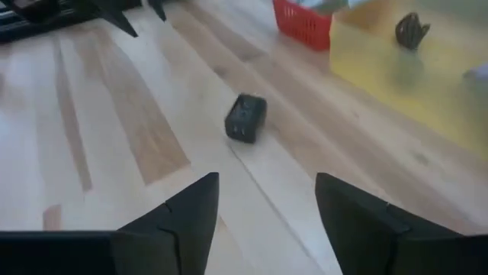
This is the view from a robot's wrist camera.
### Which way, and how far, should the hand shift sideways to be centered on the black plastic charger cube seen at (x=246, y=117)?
Left by 0.009 meters.

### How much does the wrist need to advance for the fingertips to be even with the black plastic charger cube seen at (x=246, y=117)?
0.134 meters.

